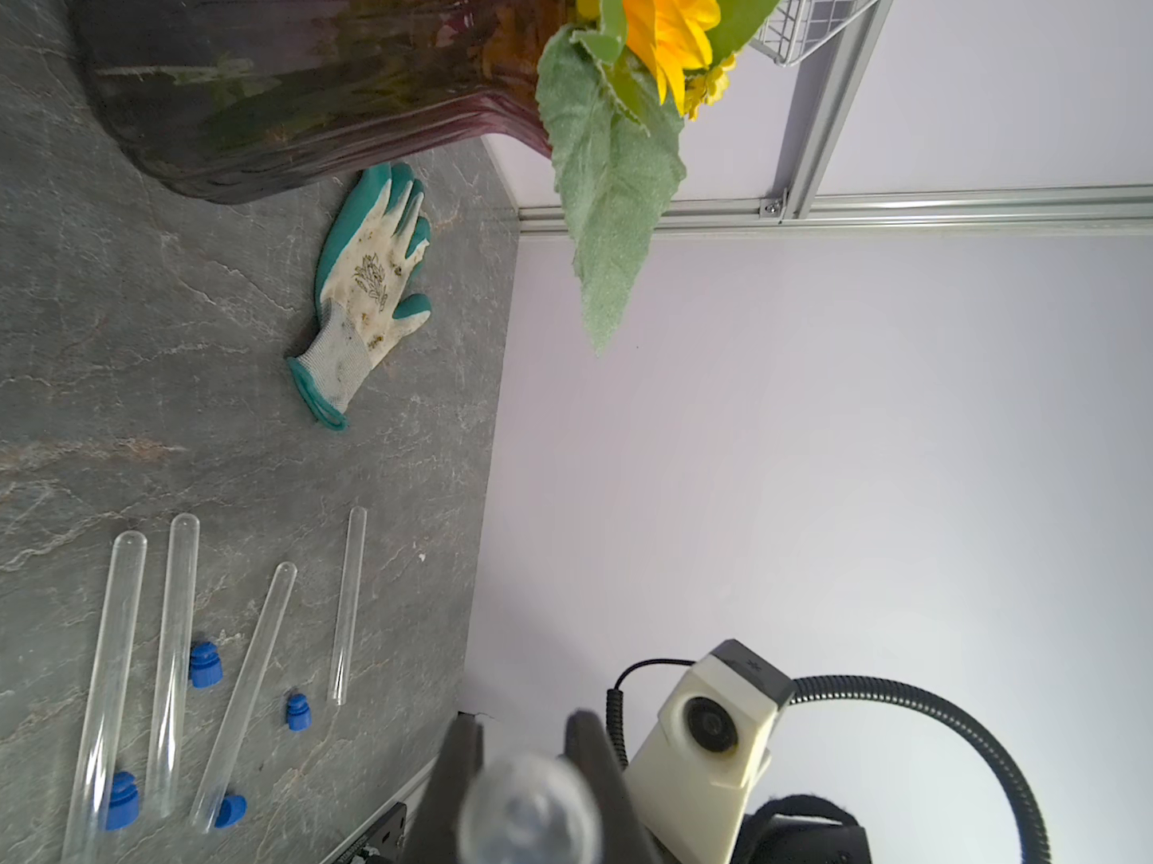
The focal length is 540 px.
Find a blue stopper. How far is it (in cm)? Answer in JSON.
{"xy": [202, 656], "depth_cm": 30.2}
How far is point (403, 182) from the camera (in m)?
0.437
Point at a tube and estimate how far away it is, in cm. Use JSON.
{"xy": [245, 696], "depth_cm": 34.7}
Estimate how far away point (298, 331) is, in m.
0.367
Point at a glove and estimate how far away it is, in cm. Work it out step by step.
Location: (378, 241)
Edges: (330, 427), (411, 169)
Size in the image = √((411 − 330)² + (427 − 169)²) = 270 px
Actual size ≈ 21.0 cm
Distance = focal length × actual size / size in the image = 540 × 21.0 / 270 = 42.0 cm
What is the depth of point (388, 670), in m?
0.534
